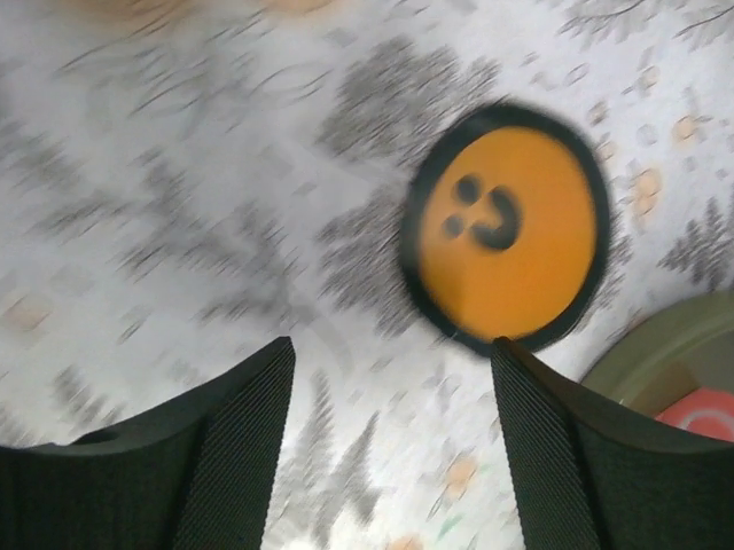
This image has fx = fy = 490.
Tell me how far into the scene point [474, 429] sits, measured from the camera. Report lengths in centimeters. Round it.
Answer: 19
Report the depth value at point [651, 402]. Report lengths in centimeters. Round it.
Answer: 21
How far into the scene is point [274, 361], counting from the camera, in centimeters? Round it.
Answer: 12
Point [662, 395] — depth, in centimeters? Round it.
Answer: 21
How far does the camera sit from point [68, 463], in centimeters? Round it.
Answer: 5
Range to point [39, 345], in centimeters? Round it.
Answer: 14
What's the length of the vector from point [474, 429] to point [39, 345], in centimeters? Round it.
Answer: 15
